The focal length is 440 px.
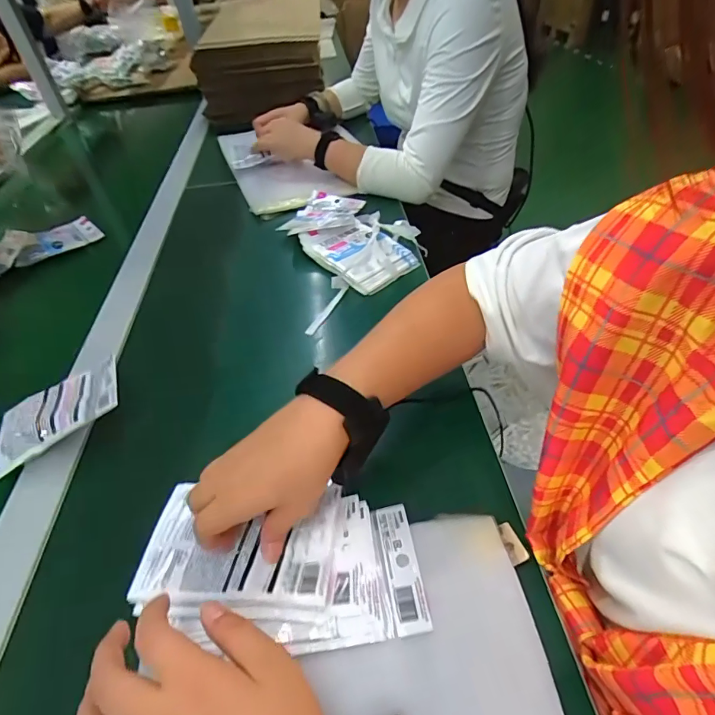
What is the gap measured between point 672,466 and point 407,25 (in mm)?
798

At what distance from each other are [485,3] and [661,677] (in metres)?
0.81

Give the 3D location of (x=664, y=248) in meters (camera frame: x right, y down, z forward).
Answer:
(0.166, -0.059, 0.238)

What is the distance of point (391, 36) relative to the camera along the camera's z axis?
80.2 cm

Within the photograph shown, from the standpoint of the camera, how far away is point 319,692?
0.907ft

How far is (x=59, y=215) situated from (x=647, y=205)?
1229mm

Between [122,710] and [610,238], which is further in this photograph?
[610,238]

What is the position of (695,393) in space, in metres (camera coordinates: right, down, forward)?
(0.173, 0.018, 0.225)

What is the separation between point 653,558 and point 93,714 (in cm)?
30.3

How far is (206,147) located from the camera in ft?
3.25

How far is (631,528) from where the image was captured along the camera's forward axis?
0.25 metres

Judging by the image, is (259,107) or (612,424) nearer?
(612,424)

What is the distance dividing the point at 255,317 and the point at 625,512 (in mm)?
613

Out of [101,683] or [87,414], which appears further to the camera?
[87,414]

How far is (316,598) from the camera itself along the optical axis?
0.30 m

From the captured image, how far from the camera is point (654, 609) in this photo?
22.9cm

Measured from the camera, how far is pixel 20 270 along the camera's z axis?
70.0 cm

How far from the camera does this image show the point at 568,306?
0.30 m

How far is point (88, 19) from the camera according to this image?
179.2 centimetres

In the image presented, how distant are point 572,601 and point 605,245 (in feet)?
0.80

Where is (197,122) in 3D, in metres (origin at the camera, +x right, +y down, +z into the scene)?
(-0.385, -0.566, 1.061)

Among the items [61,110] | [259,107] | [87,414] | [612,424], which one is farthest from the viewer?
[61,110]

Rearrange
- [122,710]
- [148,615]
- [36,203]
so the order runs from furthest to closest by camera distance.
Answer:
1. [36,203]
2. [148,615]
3. [122,710]
